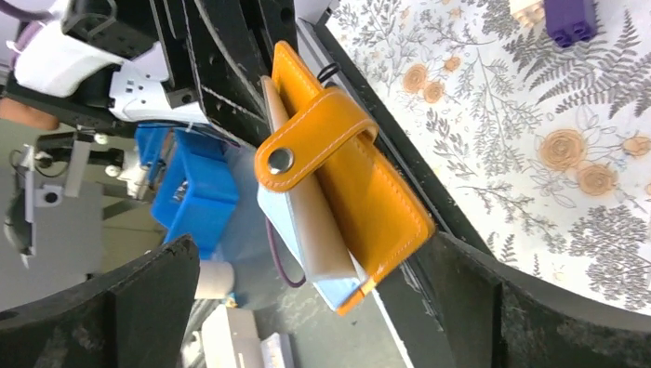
depth to the point at (66, 268) (centimeters) = 214.7
farther from viewpoint the point at (378, 269) vs the point at (530, 23) = point at (530, 23)
nearer of the point at (186, 224) and the point at (50, 279) = point at (186, 224)
the point at (90, 198) z-depth (centimeters) = 252.2
the point at (378, 269) to the point at (186, 224) dist (centimeters) = 74.5
measured depth of the point at (462, 40) (centimeters) = 48.9
the point at (66, 268) to the point at (50, 279) dist (centimeters) = 9.9
